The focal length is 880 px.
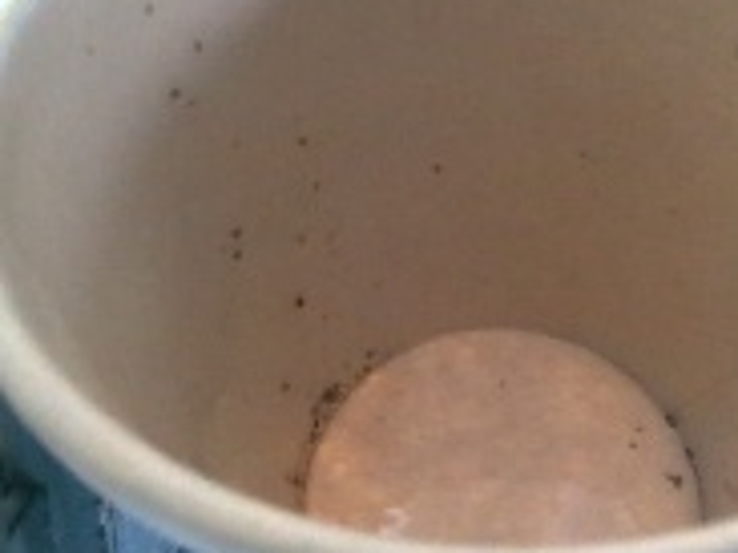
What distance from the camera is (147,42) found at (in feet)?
0.285

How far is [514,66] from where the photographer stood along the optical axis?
12.0 centimetres

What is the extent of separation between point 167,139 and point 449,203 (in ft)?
0.204

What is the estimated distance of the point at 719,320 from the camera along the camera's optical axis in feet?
0.409

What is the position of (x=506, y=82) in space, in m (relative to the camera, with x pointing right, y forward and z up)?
(0.020, 0.123, 0.028)

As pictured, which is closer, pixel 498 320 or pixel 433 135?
pixel 433 135

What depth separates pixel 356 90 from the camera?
0.390ft

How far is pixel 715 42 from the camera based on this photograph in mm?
96

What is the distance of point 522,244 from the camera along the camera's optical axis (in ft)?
0.500

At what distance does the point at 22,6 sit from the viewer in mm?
73

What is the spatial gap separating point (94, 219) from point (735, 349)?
88 millimetres

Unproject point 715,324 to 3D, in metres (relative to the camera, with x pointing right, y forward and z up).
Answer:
(0.051, 0.127, -0.007)

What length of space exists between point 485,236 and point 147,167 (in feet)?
0.245

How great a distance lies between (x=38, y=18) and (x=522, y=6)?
0.061 metres

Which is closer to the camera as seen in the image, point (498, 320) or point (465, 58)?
point (465, 58)

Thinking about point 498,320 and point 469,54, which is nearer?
point 469,54

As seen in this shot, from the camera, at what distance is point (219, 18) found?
0.093m
